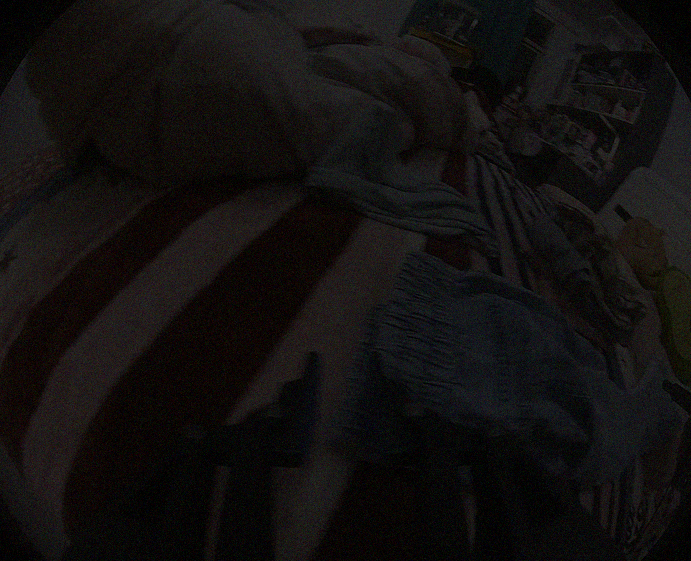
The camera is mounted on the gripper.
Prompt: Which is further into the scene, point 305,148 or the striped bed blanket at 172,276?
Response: point 305,148

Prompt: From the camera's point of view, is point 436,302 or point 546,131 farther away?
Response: point 546,131

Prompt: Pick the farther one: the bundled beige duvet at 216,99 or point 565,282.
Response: point 565,282

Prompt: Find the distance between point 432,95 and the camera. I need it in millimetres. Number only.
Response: 431

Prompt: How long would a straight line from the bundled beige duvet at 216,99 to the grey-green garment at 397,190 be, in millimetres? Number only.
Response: 259

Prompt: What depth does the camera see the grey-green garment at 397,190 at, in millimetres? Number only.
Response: 346

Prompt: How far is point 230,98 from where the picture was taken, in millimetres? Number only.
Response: 178

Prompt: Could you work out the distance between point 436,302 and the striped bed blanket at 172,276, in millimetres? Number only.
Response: 205

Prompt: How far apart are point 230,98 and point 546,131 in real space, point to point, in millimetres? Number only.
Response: 2733

